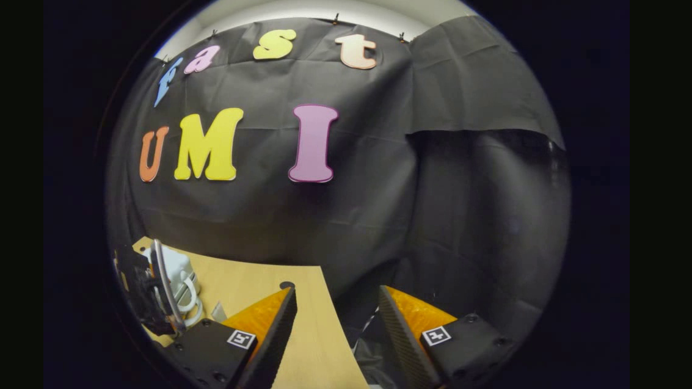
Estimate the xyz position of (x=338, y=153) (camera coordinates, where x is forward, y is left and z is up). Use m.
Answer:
(0.713, 0.024, 0.169)

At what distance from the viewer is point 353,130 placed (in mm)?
717

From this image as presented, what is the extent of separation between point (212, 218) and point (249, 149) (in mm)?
321

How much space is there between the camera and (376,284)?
2.761 feet

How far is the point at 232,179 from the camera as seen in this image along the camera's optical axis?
25.33 inches

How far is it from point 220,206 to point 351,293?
71.3 centimetres

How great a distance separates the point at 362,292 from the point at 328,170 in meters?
0.640

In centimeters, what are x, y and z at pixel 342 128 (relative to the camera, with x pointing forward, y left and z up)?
(70.3, 0.8, 27.6)

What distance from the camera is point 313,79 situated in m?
0.649

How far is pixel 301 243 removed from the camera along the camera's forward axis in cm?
72.6

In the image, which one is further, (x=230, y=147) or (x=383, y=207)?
(x=383, y=207)

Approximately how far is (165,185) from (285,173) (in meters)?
0.505

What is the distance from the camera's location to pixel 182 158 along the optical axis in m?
0.571

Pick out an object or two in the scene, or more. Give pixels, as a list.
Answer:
- table (312, 358)

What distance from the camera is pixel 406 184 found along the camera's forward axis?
79.1cm

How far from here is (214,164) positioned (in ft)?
2.017
